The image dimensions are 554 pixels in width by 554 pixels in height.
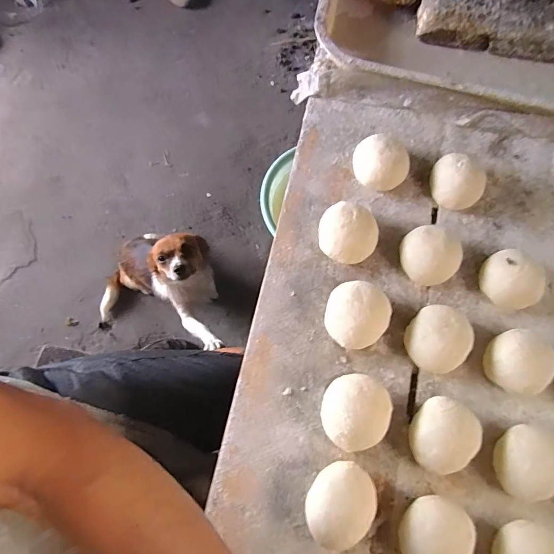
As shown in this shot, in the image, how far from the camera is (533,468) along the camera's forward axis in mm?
340

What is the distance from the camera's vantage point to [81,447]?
0.815 feet

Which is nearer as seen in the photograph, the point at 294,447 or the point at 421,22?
the point at 294,447

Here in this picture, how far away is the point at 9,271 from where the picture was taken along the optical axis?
3.648 ft

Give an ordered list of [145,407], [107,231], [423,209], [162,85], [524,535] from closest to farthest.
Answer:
1. [524,535]
2. [423,209]
3. [145,407]
4. [107,231]
5. [162,85]

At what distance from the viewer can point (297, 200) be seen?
0.445 m

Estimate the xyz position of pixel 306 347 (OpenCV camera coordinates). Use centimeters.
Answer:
(3.0, 7.3, 39.1)

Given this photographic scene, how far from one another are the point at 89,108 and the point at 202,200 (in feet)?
1.618

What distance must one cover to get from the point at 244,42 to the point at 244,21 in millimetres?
106

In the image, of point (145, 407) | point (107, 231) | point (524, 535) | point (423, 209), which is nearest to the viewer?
point (524, 535)

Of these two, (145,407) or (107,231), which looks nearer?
(145,407)

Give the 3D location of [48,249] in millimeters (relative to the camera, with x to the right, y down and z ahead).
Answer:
(-678, -81, 1134)

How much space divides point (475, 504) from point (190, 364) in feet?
1.237

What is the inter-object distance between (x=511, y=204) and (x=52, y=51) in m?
1.517

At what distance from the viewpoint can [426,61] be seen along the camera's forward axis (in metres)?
0.512

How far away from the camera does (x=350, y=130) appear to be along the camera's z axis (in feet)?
1.545

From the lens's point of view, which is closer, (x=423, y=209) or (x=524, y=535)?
(x=524, y=535)

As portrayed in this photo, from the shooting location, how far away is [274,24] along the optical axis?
1.381 meters

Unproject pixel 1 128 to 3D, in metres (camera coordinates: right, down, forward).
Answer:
(-0.888, -0.479, 1.229)

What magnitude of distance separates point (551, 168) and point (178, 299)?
2.248ft

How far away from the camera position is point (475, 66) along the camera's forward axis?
0.498 metres

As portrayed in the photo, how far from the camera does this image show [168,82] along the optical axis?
1279mm

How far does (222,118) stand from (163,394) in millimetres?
1018
